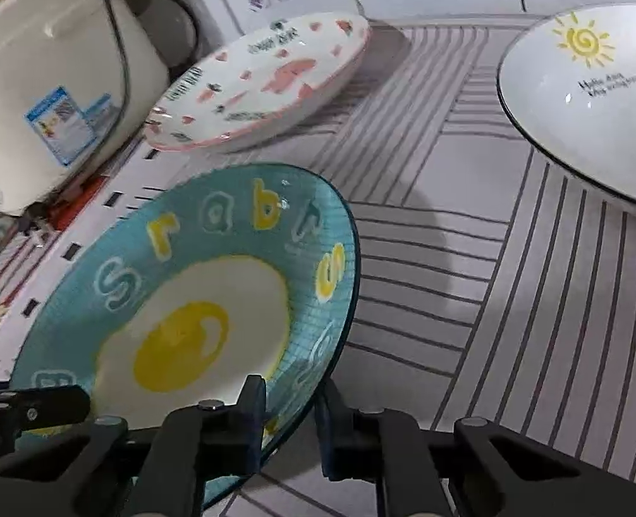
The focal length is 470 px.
(1) I need to know: is the spot at 612,243 over 11 inches from the camera?
Solution: No
(2) Estimate depth: the spot at 382,367. No need to be exact.
Solution: Approx. 7 inches
(3) Distance of the spot at 338,82 from the lens? No need to be exact.
Solution: Approx. 11 inches
(4) Which is closer to the camera if you compare the spot at 51,359 and the spot at 395,140?
Solution: The spot at 51,359
